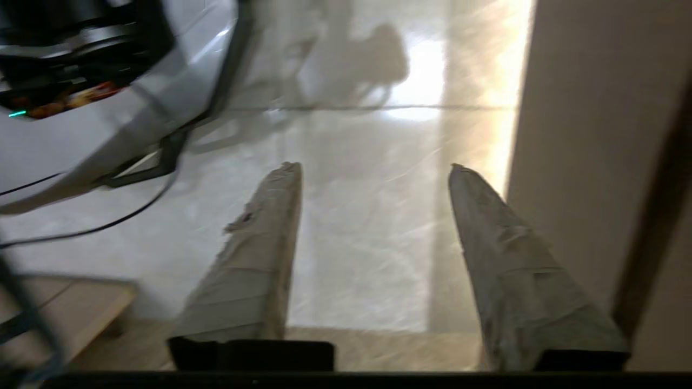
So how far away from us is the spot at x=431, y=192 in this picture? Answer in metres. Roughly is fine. 0.72 metres
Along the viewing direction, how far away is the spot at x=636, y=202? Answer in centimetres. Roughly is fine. 24 centimetres
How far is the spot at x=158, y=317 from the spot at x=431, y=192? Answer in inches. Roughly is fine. 31 inches
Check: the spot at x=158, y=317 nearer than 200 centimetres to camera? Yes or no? yes
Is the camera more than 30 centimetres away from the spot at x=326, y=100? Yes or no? yes
